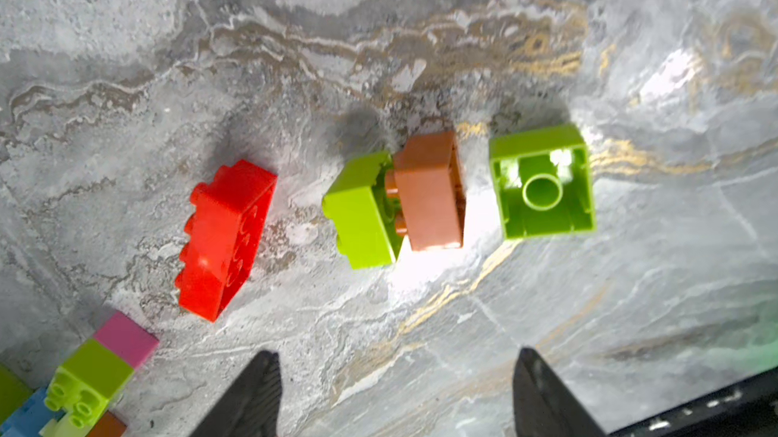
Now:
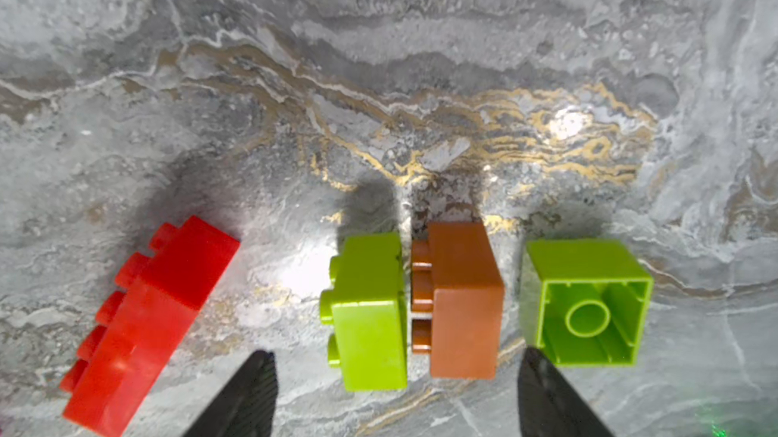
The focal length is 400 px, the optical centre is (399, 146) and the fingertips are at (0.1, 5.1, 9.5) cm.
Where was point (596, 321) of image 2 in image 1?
[550, 194]
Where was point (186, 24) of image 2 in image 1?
[209, 17]
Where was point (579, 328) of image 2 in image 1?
[536, 202]
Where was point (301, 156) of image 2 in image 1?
[303, 99]
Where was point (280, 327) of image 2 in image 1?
[320, 242]
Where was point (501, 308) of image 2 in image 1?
[459, 191]
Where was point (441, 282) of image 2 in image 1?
[398, 169]
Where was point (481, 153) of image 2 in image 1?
[437, 70]
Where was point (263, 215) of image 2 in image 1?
[288, 152]
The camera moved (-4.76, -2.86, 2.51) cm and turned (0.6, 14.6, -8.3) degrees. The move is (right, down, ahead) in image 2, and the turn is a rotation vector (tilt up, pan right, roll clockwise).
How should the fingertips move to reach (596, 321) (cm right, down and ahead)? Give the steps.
In image 1: (550, 194)
Lens distortion: small
With the camera's turn undone = (550, 194) rotated by (-0.6, -14.6, 8.3) degrees = (434, 208)
Disparity in x = 434 - 596 = -162 px
Pixels from centre = 434 - 399 = 35 px
Depth = (focal length * move right - pixels from centre * move ahead) / disparity = (400 * (-4.76) - 35 * 2.51) / (-162) = (-1904 - 87.85) / (-162) = -1991.85 / (-162) = 12.3 cm
Right of the camera ~ 6.1 cm
Down from the camera ~ 5.0 cm
Offset = (right, down, depth) - fingertips = (6.1, 5.0, 12.3) - (0.1, 5.1, 9.5) = (6.0, -0.1, 2.8) cm
Would the fingertips close on that exact spot? no
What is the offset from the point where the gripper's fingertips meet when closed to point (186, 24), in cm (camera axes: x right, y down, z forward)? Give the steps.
In image 1: (209, 17)
Lens distortion: small
With the camera's turn undone = (209, 17) rotated by (-0.6, -14.6, 8.3) degrees = (91, -38)
Disparity in x = 91 - 186 = -95 px
Pixels from centre = 91 - 399 = -308 px
Depth = (focal length * move right - pixels from centre * move ahead) / disparity = (400 * (-4.76) - (-308) * 2.51) / (-95) = (-1904 - (-773.08)) / (-95) = -1130.92 / (-95) = 11.9 cm
Right of the camera ~ -6.3 cm
Down from the camera ~ -3.4 cm
Offset = (right, down, depth) - fingertips = (-6.3, -3.4, 11.9) - (0.1, 5.1, 9.5) = (-6.4, -8.5, 2.4) cm
Would the fingertips close on that exact spot? no
